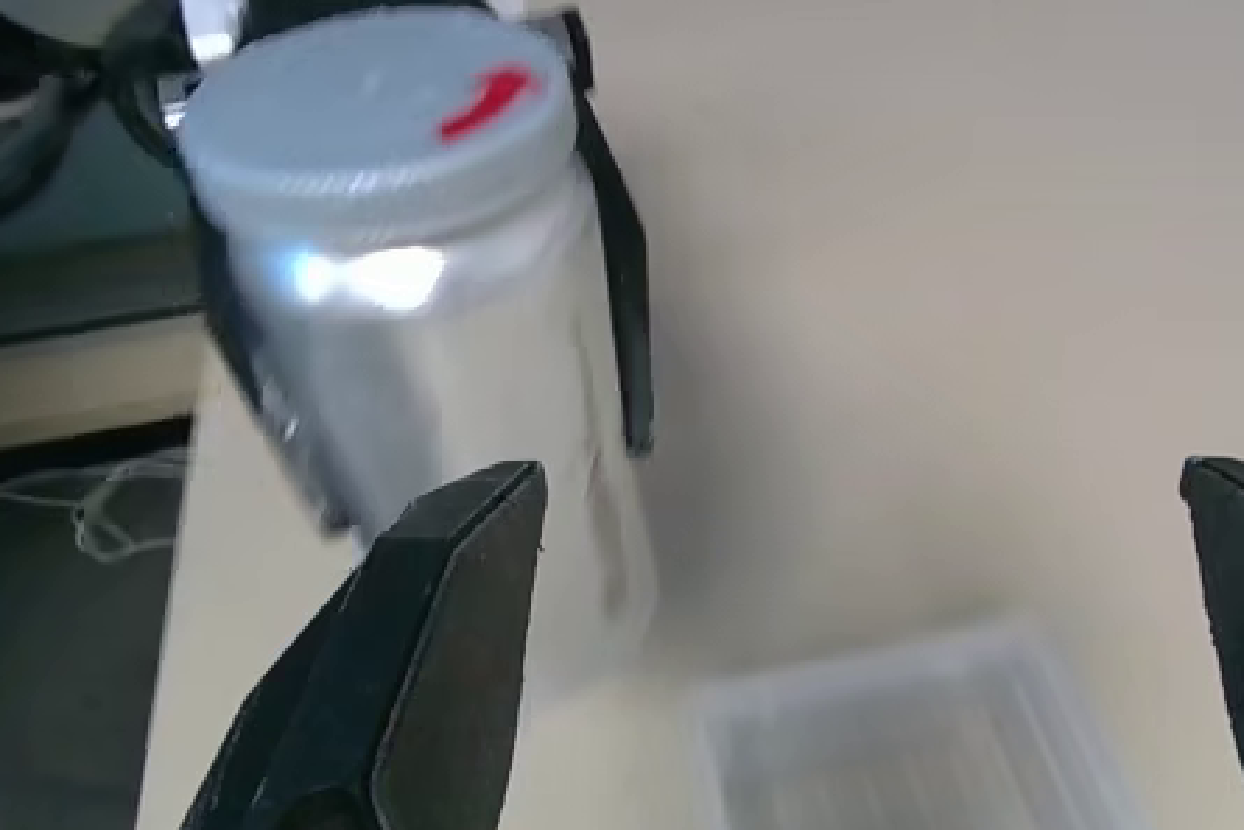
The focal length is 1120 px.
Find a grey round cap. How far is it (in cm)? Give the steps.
Location: (392, 127)
Endpoints: (183, 158), (570, 99)
Size in pixels = √((570 - 183)² + (158 - 99)²) = 391 px
True size ≈ 5.0 cm
Distance = focal length × true size / size in pixels = 1120 × 5.0 / 391 = 14.3 cm
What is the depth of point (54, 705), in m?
1.05
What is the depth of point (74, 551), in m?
1.18
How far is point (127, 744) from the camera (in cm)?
102.0
